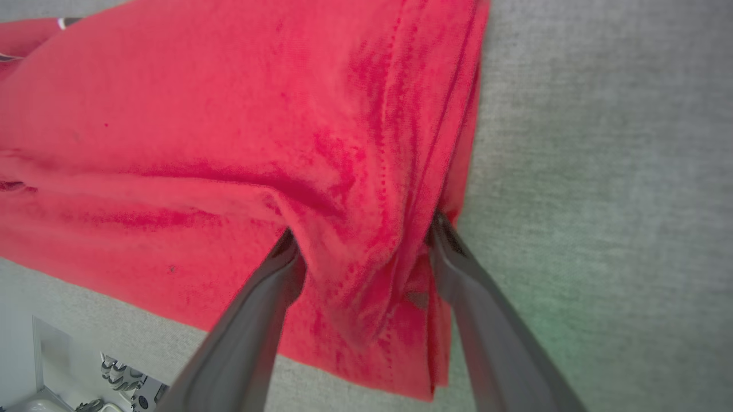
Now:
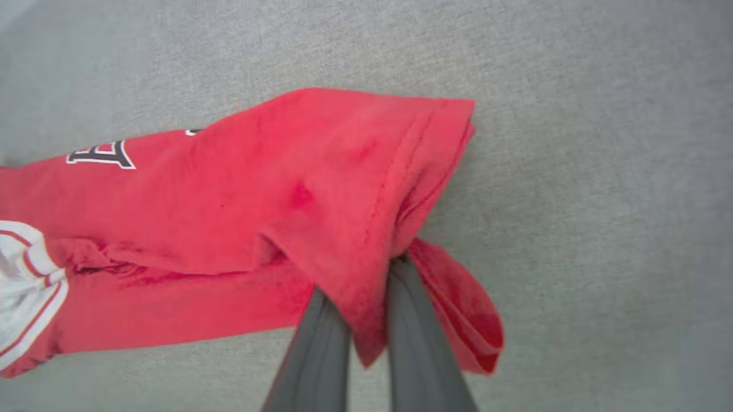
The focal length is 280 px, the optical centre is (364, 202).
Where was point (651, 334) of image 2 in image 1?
out of view
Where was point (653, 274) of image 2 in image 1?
out of view
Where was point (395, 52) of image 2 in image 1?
out of view
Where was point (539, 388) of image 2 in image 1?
out of view
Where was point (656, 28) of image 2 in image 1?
out of view
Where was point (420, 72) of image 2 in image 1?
out of view
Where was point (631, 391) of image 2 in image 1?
out of view
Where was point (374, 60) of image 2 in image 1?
out of view
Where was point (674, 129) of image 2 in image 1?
out of view
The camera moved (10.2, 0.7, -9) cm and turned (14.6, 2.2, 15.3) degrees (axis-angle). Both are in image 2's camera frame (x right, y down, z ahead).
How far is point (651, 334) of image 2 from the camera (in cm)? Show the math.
Same point in image 1: out of view, so can't triangulate
Depth ≈ 12.5 cm
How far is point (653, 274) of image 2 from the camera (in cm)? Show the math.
Same point in image 1: out of view, so can't triangulate
Depth ≈ 12.6 cm
